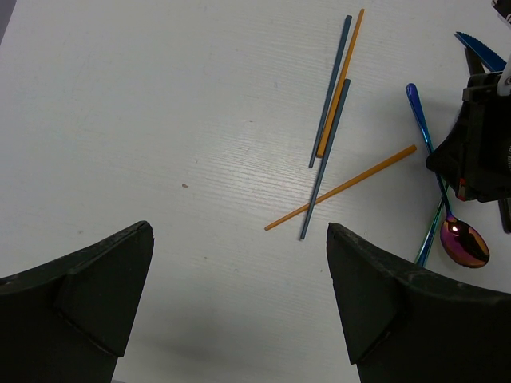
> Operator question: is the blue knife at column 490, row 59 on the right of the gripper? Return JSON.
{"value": true}
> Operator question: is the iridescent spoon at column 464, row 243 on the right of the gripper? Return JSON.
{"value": true}
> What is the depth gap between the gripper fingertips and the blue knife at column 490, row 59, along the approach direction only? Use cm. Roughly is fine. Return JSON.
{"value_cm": 27}
